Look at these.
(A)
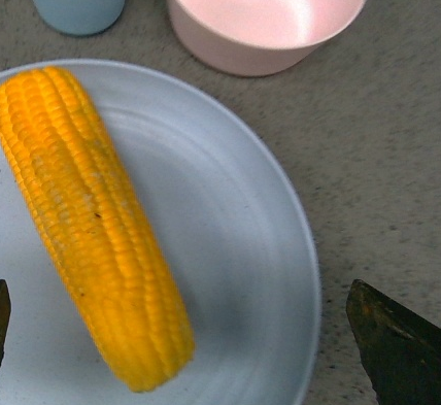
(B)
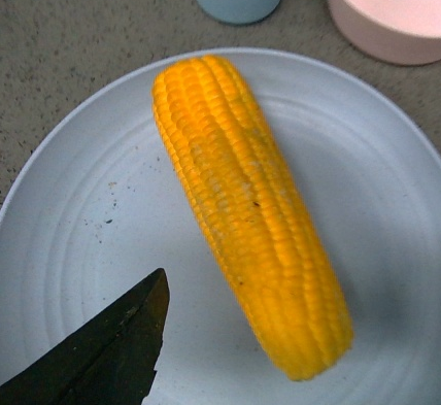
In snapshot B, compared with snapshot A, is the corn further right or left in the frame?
Right

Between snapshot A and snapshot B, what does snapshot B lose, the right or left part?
Right

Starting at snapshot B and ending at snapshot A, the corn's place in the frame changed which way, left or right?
Left

